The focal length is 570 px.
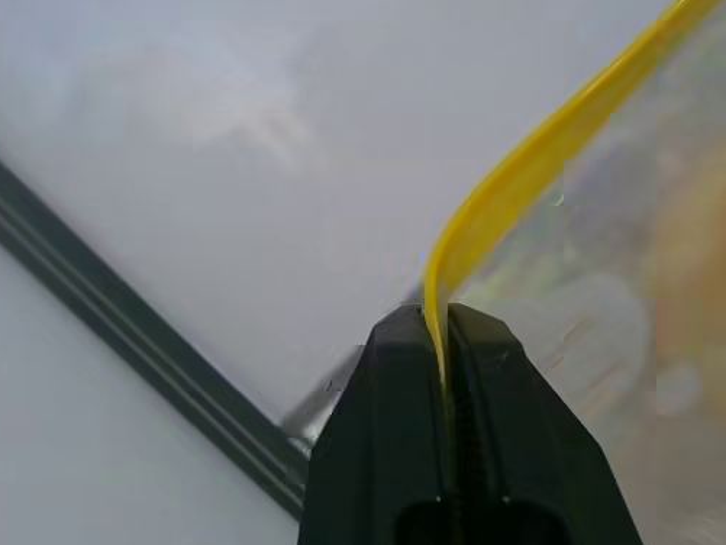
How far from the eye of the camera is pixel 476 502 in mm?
65

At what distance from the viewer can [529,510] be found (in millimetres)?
60

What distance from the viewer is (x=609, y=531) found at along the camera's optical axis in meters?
0.06

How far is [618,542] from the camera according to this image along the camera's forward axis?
59 mm

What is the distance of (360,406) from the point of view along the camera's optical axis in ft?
0.24

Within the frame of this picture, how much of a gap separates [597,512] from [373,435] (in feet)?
0.09

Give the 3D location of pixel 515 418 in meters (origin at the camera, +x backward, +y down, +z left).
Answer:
(-0.067, 0.017, -0.018)

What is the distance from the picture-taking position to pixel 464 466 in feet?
0.23

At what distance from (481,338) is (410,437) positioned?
0.067 feet

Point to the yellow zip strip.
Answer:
[552, 145]

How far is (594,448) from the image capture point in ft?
0.22

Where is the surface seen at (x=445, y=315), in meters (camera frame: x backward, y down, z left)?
(-0.089, 0.007, -0.013)

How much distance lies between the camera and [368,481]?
6.2cm
